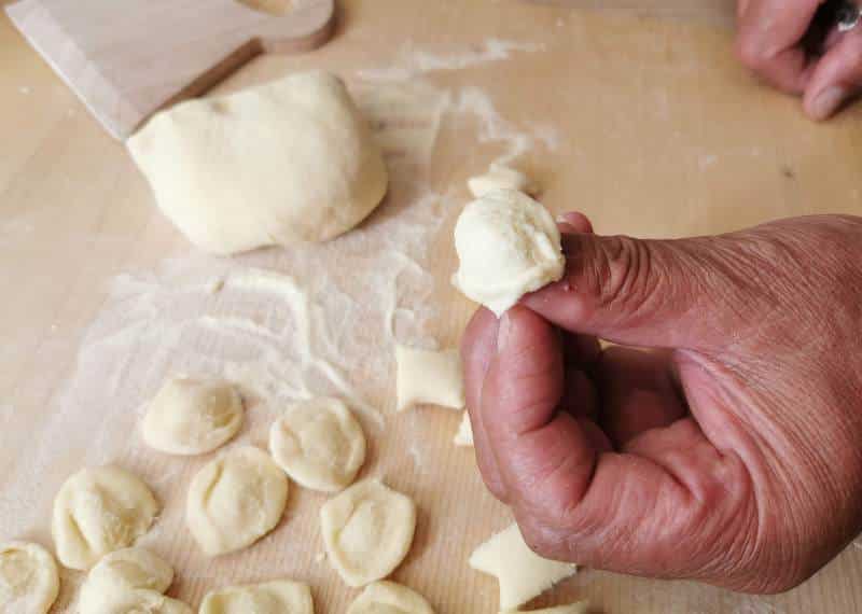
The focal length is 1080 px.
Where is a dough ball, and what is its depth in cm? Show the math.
Position in the image: (264, 165)
Edge pixels: (143, 171), (383, 158)
Apparent size = √((383 - 143)² + (171 - 158)²) = 240 px
Real size ≈ 9.5 cm
Depth = focal length × real size / apparent size = 1080 × 9.5 / 240 = 42.8 cm
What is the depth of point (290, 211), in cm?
42.5
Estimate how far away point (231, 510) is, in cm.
37.4
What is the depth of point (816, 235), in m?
0.344
